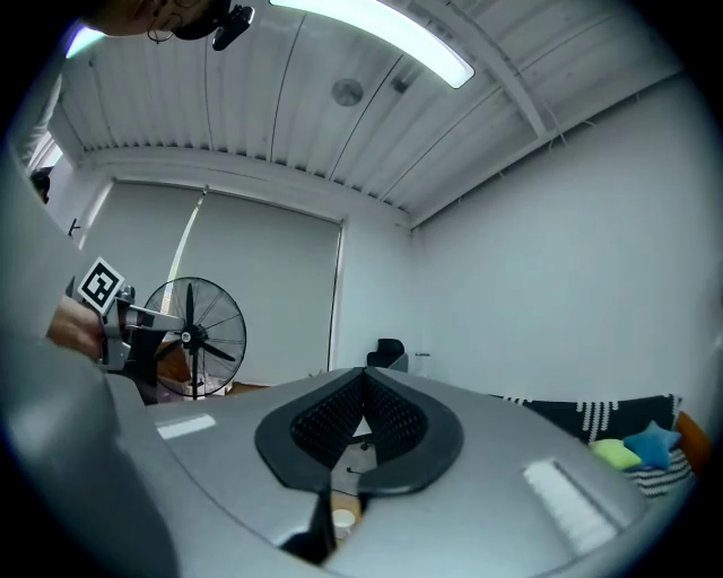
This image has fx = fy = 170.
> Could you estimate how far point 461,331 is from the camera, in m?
Its depth is about 1.55m.
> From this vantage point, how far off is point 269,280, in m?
1.56m from the camera.
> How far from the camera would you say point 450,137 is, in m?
I'd say 1.18m.
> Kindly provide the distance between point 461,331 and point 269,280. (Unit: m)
I'd say 1.99m.
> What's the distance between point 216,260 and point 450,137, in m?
Approximately 2.52m.
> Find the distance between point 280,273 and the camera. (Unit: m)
Roughly 1.63m.
